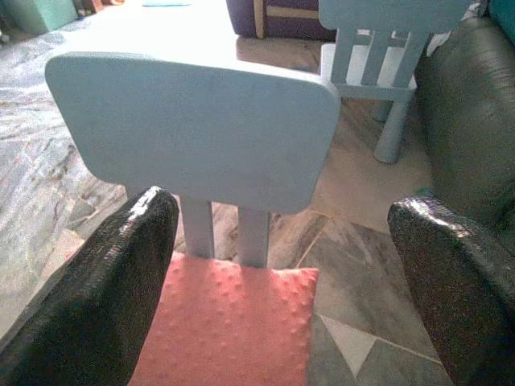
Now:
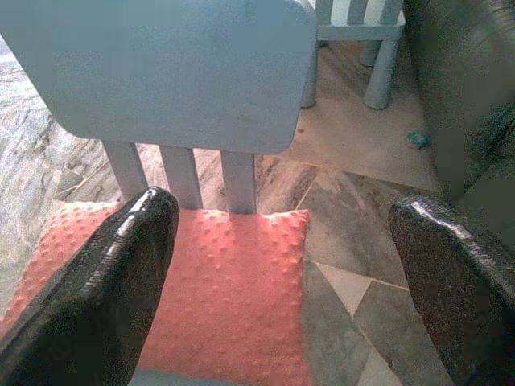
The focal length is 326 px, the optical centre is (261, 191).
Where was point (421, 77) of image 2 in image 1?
[431, 137]
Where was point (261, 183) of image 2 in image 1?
[270, 229]
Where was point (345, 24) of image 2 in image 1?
[359, 84]
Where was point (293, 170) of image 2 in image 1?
[301, 218]
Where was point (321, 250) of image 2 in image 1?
[326, 302]
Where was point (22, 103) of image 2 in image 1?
[45, 131]
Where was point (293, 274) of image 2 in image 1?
[301, 336]
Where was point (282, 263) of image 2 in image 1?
[291, 323]
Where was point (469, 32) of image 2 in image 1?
[478, 103]
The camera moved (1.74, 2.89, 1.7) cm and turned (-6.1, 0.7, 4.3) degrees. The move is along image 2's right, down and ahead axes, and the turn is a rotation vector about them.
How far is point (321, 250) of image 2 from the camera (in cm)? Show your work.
Same point in image 1: (326, 302)
Lens distortion: small
Without the rotation = (326, 302) rotated by (6.1, -0.7, -4.3) degrees = (327, 259)
Disparity in y = 259 - 250 = 9 px, too small to triangulate
Depth: about 81.1 cm
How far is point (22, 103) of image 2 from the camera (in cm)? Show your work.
Same point in image 1: (45, 131)
Lens distortion: small
Without the rotation = (45, 131) rotated by (6.1, -0.7, -4.3) degrees = (29, 111)
Disparity in y = 111 - 103 = 8 px, too small to triangulate
Depth: about 118.3 cm
